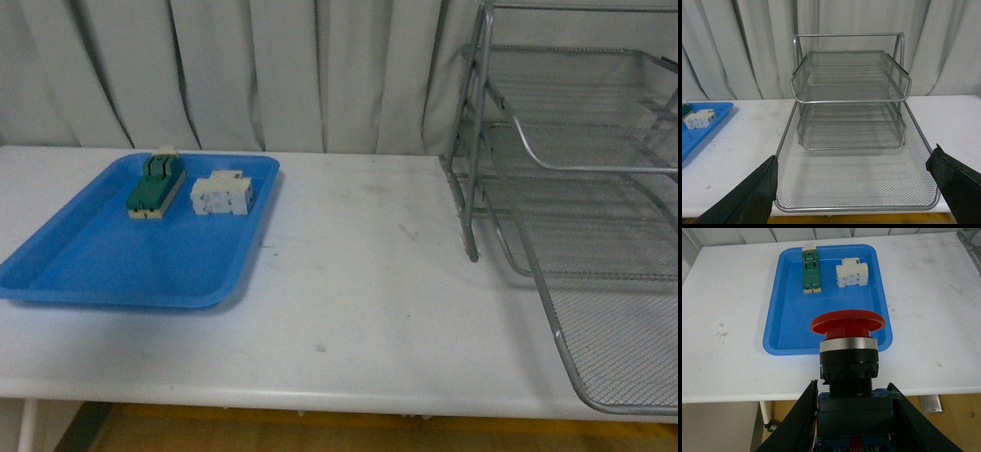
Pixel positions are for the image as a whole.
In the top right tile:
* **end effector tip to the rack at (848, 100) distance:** 29.3 cm
